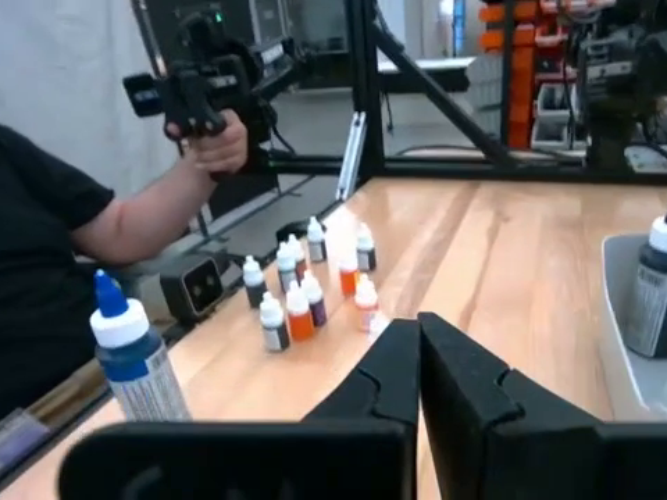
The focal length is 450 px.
Comparing the point at (27,188) with the point at (288,349), the object at greater depth is the point at (27,188).
From the lens, the blue-capped bottle seen at (131,347) is about 0.260 meters away.
From the camera's viewpoint, the closer of the point at (416,249) and the point at (84,65) is the point at (416,249).
Relative to the camera, the point at (567,278) sits at a depth of 0.407 meters.
In camera coordinates, the point at (40,395) has a depth of 0.644 meters.
From the viewpoint of this photo, the point at (39,313) is 0.667 meters away.
